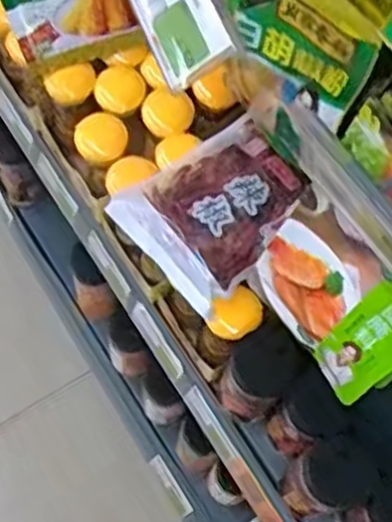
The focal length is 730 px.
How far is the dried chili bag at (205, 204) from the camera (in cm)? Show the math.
Endpoints: (152, 260), (274, 149)
Real span: about 14.1 cm
Span in pixels = sqrt((274 - 152)^2 + (260 - 149)^2) = 165 px
Depth = focal length * real span / span in pixels = 730 * 14.1 / 165 = 62.4 cm
